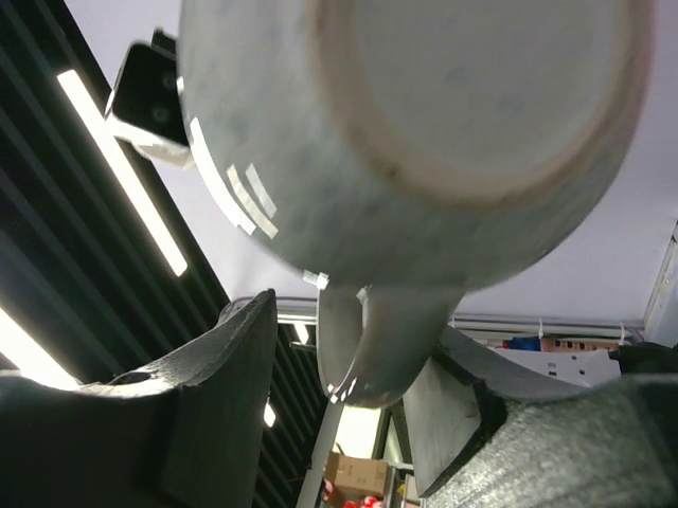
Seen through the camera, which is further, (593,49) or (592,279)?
(592,279)

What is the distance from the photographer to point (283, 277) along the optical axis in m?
0.977

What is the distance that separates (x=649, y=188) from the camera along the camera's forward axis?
62.0cm

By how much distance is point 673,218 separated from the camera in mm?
642

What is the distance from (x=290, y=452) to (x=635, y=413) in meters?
3.877

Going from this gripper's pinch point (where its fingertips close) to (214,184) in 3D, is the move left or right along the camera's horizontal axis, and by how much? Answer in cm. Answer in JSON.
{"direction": "left", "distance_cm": 2.0}

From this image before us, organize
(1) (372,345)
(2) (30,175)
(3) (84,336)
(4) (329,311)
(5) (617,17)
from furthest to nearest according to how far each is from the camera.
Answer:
(3) (84,336), (2) (30,175), (4) (329,311), (1) (372,345), (5) (617,17)

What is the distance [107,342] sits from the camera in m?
2.117

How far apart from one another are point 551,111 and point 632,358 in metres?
0.488

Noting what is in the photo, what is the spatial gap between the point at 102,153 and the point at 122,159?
0.377ft

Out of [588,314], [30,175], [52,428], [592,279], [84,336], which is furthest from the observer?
[84,336]

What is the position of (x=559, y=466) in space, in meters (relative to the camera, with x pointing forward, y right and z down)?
(0.047, 0.025, 0.024)

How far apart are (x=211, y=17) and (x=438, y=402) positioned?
0.083m

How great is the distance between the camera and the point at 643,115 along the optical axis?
556mm

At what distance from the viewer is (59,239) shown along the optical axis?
184.3cm

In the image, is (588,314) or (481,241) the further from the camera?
(588,314)

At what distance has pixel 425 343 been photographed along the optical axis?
0.090m

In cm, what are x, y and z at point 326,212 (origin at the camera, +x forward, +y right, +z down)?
(6.5, -0.2, -0.7)

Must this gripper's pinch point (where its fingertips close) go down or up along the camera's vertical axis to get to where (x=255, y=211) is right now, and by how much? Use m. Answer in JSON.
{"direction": "up", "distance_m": 0.024}

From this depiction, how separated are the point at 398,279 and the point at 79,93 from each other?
7.469 feet

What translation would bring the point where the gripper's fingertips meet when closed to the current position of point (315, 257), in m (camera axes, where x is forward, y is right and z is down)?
(-0.077, -0.002, -0.016)

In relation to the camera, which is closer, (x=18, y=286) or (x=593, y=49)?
(x=593, y=49)

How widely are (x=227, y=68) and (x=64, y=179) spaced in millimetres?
2166

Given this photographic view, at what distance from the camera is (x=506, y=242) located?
69mm

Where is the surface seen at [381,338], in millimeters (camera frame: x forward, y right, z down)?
(86, 9, 17)

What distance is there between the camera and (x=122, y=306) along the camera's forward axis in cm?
218.2

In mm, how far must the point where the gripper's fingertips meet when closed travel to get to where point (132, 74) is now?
147
